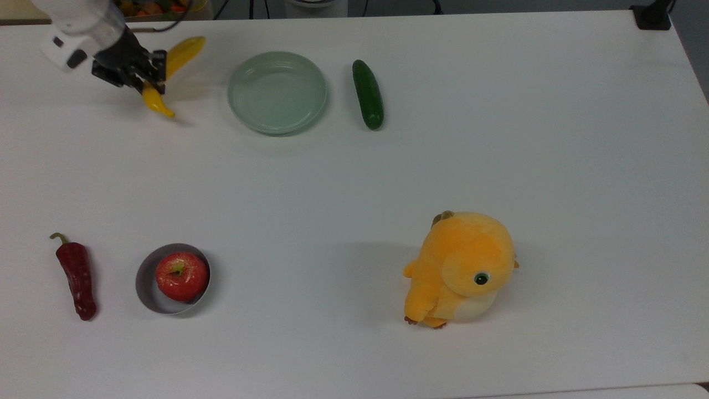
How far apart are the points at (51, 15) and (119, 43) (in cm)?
10.2
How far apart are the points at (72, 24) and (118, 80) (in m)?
0.191
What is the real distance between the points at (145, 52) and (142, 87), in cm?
10.3
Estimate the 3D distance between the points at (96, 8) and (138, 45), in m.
0.116
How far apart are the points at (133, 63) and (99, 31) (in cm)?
11.4
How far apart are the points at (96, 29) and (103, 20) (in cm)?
1.8
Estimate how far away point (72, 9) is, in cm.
68.0
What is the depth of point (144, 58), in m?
0.835
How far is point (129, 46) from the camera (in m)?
0.798
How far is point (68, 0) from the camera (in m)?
0.665
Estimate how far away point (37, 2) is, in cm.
66.0
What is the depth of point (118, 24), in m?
0.753
